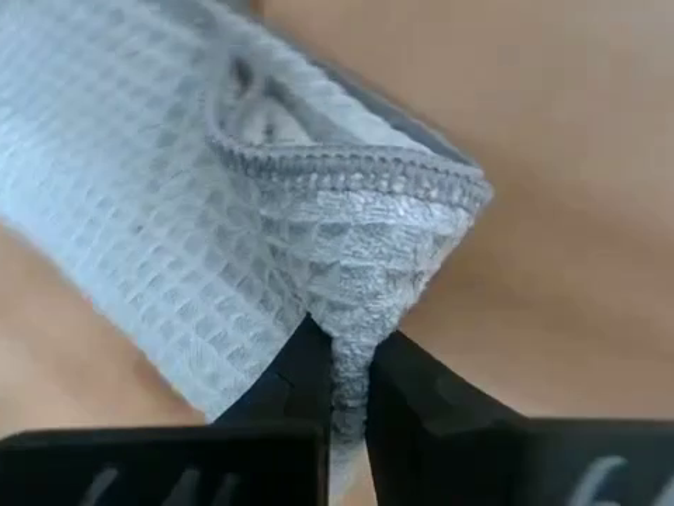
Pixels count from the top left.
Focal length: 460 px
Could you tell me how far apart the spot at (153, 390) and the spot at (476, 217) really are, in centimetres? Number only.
14.0

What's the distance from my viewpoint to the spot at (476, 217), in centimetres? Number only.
10.9

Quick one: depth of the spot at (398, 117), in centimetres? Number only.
11.2

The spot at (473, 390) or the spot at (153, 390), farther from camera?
spot at (153, 390)

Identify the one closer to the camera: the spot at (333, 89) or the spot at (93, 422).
spot at (333, 89)

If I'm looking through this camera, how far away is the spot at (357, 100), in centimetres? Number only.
11.3

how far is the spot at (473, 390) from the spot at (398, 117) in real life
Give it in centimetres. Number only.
6.9

